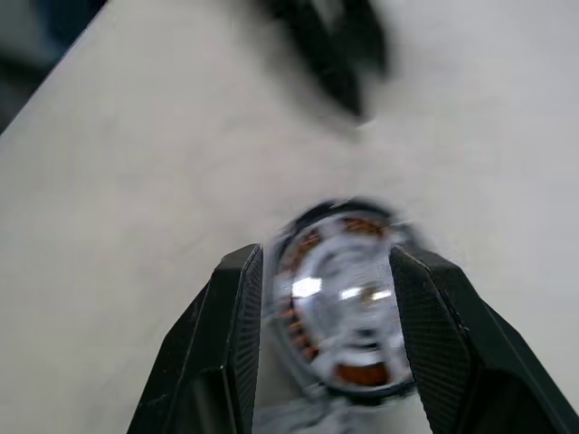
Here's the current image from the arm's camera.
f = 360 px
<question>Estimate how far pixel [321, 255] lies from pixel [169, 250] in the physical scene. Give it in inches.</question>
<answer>roughly 2.5 inches</answer>
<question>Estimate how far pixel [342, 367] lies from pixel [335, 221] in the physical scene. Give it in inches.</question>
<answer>roughly 2.4 inches</answer>
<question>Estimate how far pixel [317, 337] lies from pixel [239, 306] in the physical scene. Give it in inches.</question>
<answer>roughly 2.9 inches</answer>
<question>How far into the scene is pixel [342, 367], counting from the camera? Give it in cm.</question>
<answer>roughly 12.9 centimetres</answer>
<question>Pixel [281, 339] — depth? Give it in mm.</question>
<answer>roughly 137 millimetres</answer>
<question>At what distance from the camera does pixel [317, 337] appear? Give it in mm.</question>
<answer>roughly 134 millimetres</answer>
